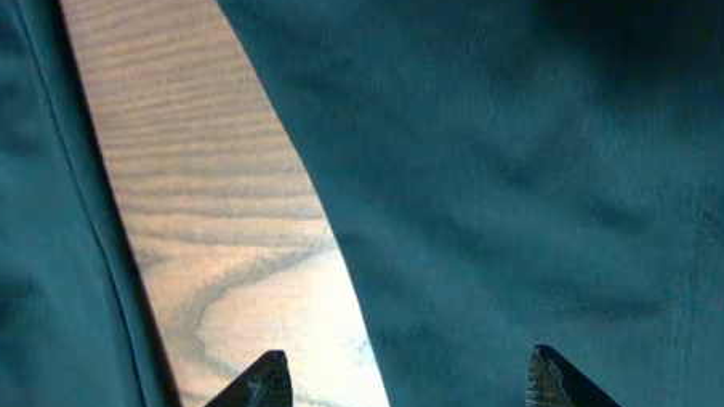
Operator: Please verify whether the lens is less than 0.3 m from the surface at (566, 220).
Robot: Yep
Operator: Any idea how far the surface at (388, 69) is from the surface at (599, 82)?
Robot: 0.064 m
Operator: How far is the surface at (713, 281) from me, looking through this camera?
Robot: 0.145 m
